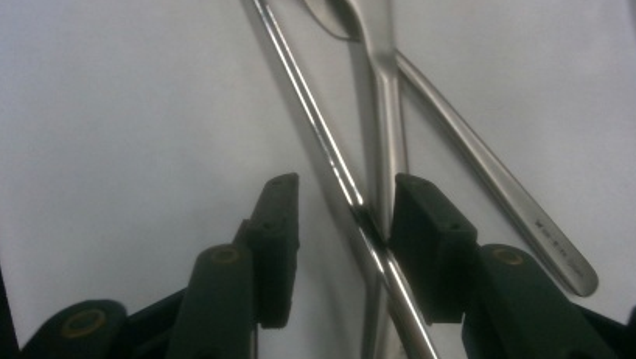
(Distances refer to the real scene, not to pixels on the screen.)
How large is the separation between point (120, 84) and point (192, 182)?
1.60 inches

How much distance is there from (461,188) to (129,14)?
13.4 cm

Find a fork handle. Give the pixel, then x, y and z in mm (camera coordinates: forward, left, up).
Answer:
(384,108), at (120, -24, 25)

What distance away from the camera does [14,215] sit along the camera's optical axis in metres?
0.106

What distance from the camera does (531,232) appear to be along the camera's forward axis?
12.9 centimetres

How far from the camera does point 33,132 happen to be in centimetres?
10.8

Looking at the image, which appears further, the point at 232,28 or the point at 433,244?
the point at 232,28

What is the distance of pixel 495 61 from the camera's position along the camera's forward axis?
134 mm

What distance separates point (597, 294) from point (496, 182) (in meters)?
0.062

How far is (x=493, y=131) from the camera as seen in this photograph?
0.132 metres

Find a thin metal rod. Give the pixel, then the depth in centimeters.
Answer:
(319, 129), 12.2 centimeters

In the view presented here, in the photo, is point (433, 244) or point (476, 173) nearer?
point (433, 244)

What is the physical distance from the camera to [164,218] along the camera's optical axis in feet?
0.369

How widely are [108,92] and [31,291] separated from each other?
0.068 metres

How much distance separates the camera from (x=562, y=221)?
0.134 metres

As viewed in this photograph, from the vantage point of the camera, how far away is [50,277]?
0.107m

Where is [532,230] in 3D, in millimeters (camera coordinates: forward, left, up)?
(130, -83, -20)

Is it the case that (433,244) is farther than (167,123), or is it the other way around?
(167,123)

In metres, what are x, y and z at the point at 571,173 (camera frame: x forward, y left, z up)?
(0.136, -0.102, 0.003)
